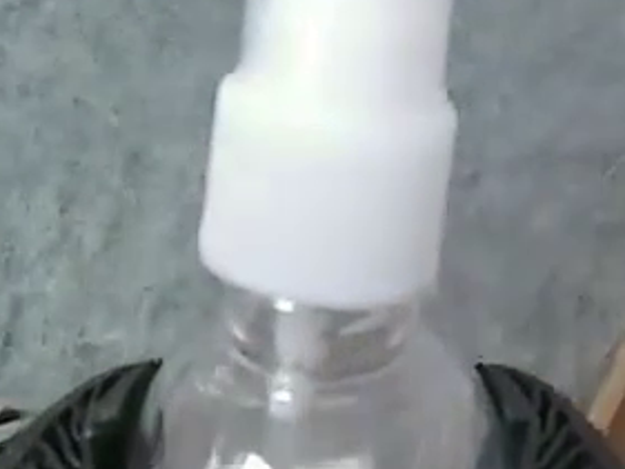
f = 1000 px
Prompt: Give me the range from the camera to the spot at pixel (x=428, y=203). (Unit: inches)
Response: About 4.2 in.

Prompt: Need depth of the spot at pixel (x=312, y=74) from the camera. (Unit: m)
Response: About 0.100 m.

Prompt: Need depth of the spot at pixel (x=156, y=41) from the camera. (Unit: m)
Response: About 0.406 m.

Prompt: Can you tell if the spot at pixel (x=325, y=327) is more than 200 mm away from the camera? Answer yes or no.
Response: No.

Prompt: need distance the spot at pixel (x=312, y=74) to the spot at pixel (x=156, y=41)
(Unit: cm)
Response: About 31.9 cm.

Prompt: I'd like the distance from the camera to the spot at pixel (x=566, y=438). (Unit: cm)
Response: About 11.2 cm.

